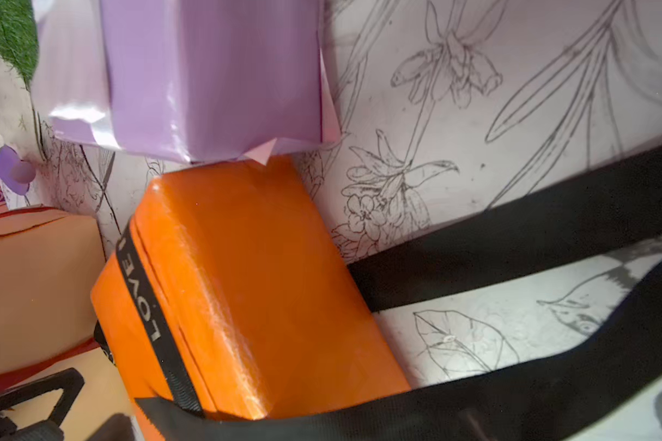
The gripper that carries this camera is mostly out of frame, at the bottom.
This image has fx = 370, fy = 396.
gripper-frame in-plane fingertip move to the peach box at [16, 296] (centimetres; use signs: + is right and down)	(-26.1, 12.2)
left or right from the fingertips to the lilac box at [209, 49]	left
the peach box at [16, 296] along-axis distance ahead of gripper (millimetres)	217
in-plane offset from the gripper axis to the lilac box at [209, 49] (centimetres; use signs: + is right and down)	(-2.9, -8.2)
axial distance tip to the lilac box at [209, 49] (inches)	2.9
